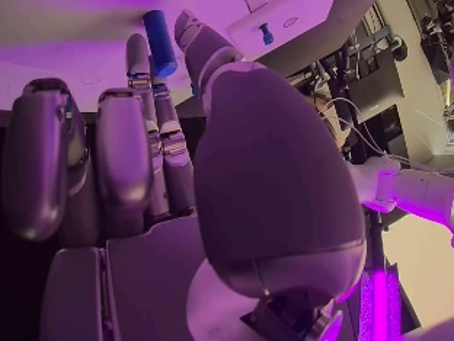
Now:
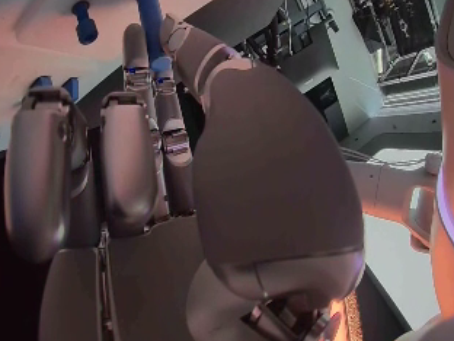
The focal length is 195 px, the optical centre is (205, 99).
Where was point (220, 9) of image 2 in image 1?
[311, 34]
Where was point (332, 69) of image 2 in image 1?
[397, 96]
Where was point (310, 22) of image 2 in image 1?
[377, 48]
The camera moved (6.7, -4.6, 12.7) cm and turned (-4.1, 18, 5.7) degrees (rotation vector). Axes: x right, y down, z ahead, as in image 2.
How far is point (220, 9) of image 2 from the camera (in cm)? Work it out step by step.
Same point in image 1: (311, 34)
Lens distortion: too large to triangulate
Estimated depth ≈ 28.8 cm
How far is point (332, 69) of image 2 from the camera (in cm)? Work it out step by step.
Same point in image 1: (397, 96)
Lens distortion: too large to triangulate
Estimated depth ≈ 129.1 cm
